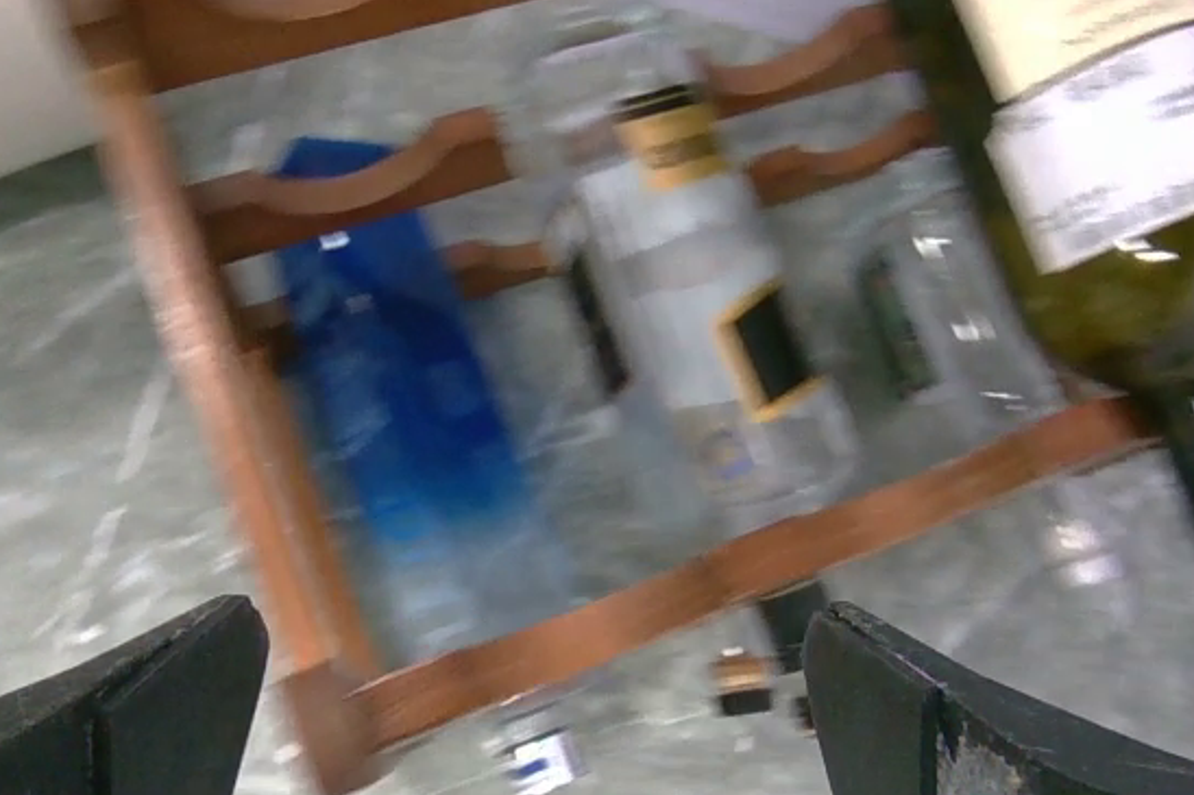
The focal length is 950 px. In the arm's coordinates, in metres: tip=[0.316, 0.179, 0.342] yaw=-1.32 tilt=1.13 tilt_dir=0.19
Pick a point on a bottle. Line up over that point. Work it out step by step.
Bottle: pixel (1105, 118)
Where the gripper would land: (504, 667)
Error right in the picture ≈ 0.149 m
Error up in the picture ≈ 0.138 m
Picture right, in the arm's axes = (cos(yaw), sin(yaw)) = (cos(-1.32), sin(-1.32)) = (0.248, -0.969)
Picture up, in the arm's axes = (-sin(yaw), cos(yaw)) = (0.969, 0.248)
Move = error right × picture right + error up × picture up = 0.149 × (0.248, -0.969) + 0.138 × (0.969, 0.248) = (0.171, -0.110) m
Goal = tip + move = (0.316, 0.179) + (0.171, -0.110) = (0.487, 0.069) m
Distance to move = √(0.171² + (-0.110)²) = 0.203 m
Lined up before the move (within 0.02 m)? 0.203 ≥ 0.02, so no
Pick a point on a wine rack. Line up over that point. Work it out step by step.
Wine rack: pixel (162, 35)
Where the gripper would land: (504, 667)
Error right in the picture ≈ -0.098 m
Error up in the picture ≈ 0.170 m
Picture right, in the arm's axes = (cos(yaw), sin(yaw)) = (cos(-1.32), sin(-1.32)) = (0.248, -0.969)
Picture up, in the arm's axes = (-sin(yaw), cos(yaw)) = (0.969, 0.248)
Move = error right × picture right + error up × picture up = -0.098 × (0.248, -0.969) + 0.170 × (0.969, 0.248) = (0.140, 0.137) m
Goal = tip + move = (0.316, 0.179) + (0.140, 0.137) = (0.456, 0.316) m
Distance to move = √(0.140² + 0.137²) = 0.196 m
Lined up before the move (within 0.02 m)? 0.196 ≥ 0.02, so no
